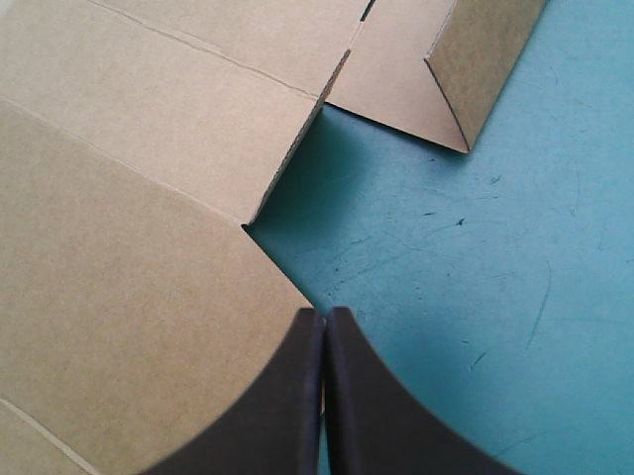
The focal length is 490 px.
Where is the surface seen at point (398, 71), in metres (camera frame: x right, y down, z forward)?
(0.054, -0.093, 0.321)

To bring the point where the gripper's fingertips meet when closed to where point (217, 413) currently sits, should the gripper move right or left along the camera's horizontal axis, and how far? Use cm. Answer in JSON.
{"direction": "left", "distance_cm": 6.0}

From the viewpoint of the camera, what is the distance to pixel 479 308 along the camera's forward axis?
27.9 cm

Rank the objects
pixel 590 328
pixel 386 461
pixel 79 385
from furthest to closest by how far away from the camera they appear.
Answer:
pixel 79 385 → pixel 590 328 → pixel 386 461

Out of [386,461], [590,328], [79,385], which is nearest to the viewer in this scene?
[386,461]

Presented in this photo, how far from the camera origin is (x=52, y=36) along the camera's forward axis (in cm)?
38.5

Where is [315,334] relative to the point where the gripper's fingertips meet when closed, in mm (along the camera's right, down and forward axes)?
(-1, -7, -21)

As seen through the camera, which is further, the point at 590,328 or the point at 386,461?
the point at 590,328

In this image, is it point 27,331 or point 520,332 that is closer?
point 520,332

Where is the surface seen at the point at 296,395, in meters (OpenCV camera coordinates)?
(-0.003, 0.030, 0.080)

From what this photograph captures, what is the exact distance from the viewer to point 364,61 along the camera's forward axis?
32.7 centimetres

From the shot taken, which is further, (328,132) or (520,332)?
(328,132)

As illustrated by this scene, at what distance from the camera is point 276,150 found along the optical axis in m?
0.323

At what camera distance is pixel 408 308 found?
0.287 m

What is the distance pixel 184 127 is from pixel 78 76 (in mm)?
101

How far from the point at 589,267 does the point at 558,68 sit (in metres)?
0.121

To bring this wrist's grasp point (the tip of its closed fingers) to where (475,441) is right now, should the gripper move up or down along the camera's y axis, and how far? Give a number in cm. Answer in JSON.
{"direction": "down", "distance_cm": 9.0}

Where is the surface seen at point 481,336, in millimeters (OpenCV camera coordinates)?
(93, 69, 276)

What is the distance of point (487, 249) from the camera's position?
0.937 feet

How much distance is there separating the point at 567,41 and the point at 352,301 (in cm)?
20.7

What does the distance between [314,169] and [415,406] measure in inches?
9.81

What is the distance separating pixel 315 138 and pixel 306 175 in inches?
1.04

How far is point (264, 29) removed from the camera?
1.145 ft

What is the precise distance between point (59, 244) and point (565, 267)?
323 millimetres

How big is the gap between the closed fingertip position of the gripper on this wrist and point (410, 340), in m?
0.174

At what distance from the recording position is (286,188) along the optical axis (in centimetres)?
32.0

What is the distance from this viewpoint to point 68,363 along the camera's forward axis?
323mm
